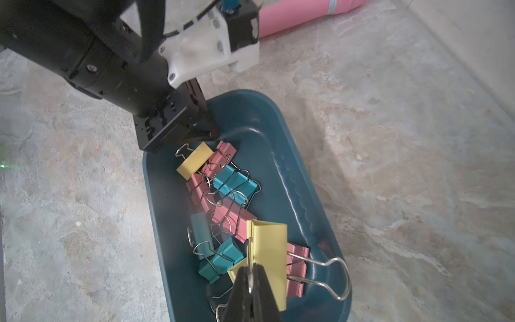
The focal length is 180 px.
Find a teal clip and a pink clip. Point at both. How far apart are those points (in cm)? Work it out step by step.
Teal clip: at (215, 265), depth ≈ 21.7 cm
Pink clip: at (229, 211), depth ≈ 22.8 cm
Difference in the image plane ≈ 6.0 cm
Depth difference = 22.8 - 21.7 = 1.1 cm
Straight-line distance = sqrt(difference in the image plane^2 + depth difference^2) = sqrt(6.0^2 + 1.1^2) = 6.1 cm
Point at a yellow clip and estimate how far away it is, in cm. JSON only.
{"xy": [192, 163], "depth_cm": 25.2}
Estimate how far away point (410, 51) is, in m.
0.265
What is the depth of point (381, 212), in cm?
22.1
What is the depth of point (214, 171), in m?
0.247
